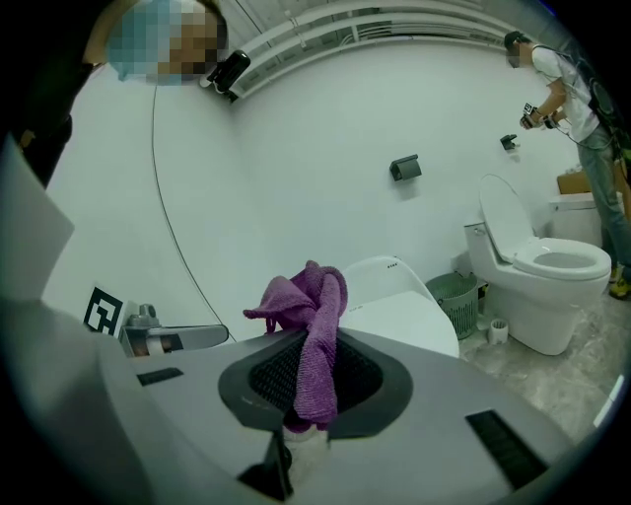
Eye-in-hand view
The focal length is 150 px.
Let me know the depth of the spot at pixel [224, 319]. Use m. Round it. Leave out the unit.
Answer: 0.62
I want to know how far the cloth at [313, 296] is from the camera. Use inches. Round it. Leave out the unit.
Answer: 4
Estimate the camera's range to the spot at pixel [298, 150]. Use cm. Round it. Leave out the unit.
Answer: 101
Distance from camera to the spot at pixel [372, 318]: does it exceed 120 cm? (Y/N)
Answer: N
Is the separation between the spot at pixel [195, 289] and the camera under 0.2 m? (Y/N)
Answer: N
